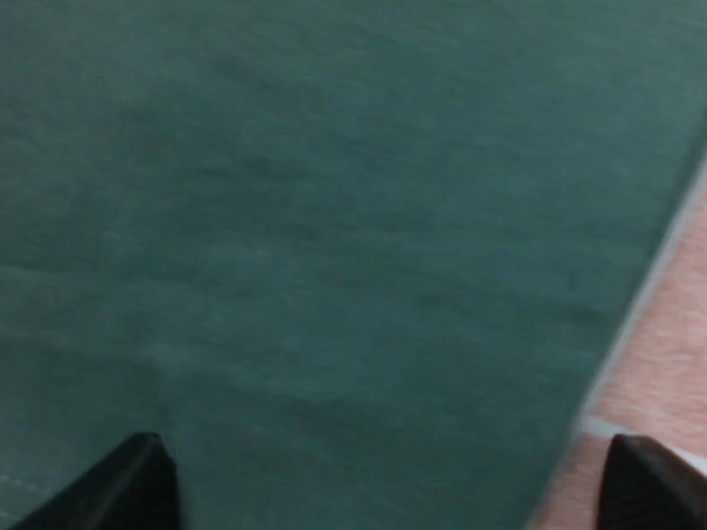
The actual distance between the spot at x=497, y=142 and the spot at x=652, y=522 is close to 5.3 cm.
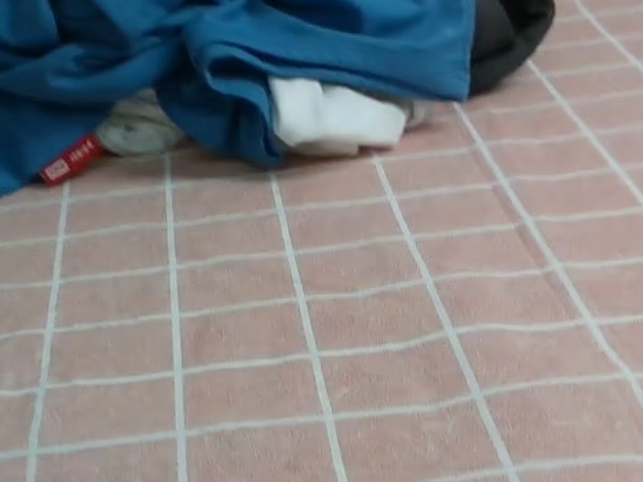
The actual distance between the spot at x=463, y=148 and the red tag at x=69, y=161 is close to 18.1 cm.
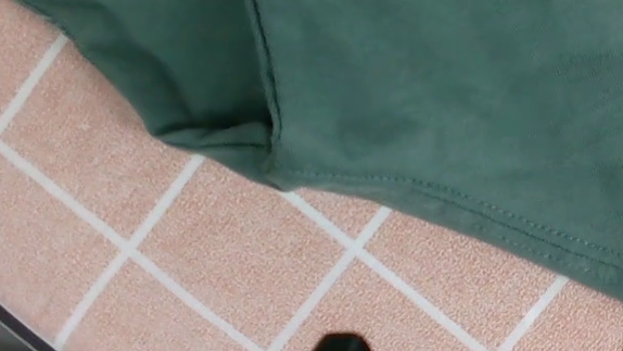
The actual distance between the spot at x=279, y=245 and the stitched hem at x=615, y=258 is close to 9.2 cm.
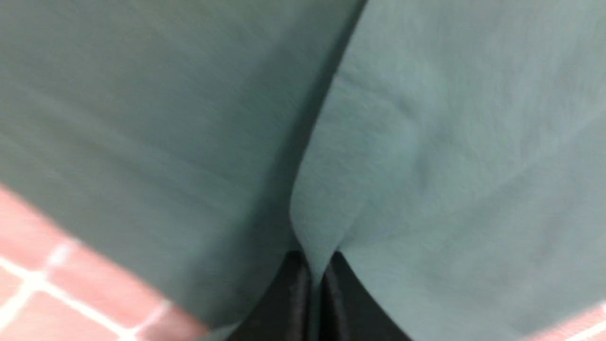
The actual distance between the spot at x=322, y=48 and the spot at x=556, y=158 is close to 7.2 cm.
